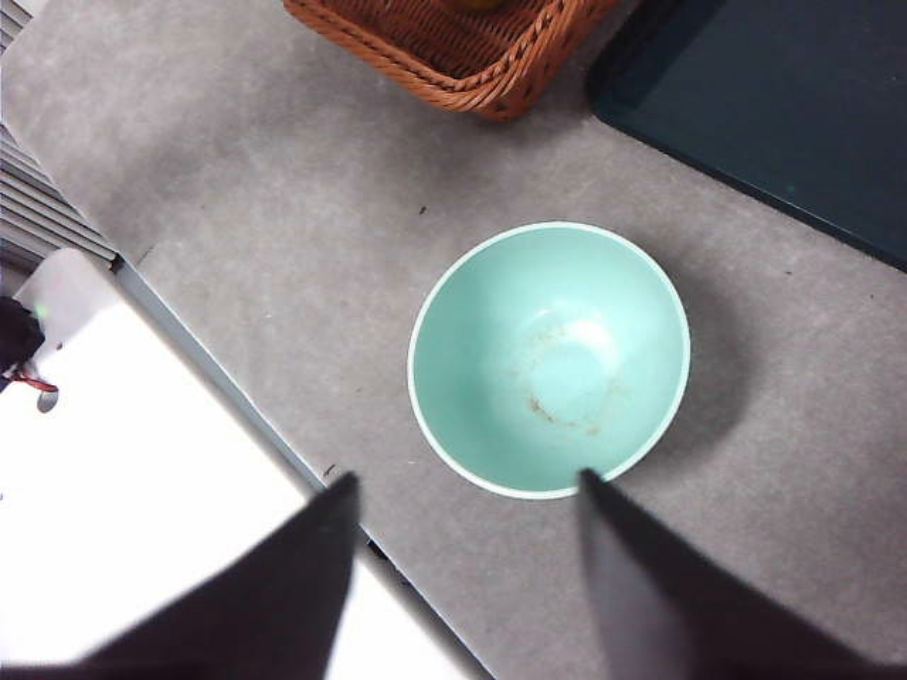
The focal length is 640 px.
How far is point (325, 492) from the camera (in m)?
0.112
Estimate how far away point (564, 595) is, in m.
0.285
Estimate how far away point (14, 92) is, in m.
0.569
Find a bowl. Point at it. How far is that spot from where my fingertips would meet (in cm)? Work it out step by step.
Where the fingertips would meet: at (470, 491), depth ≈ 12.3 cm
Bowl: at (549, 357), depth ≈ 32.1 cm
Ahead = object depth - fingertip depth = 32.1 - 12.3 = 19.8 cm
Right of the fingertips ≈ 4.1 cm
Down from the fingertips ≈ -2.0 cm
Total distance = sqrt(ahead^2 + right^2 + down^2) = sqrt(19.8^2 + 4.1^2 + (-2.0)^2) = 20.3 cm
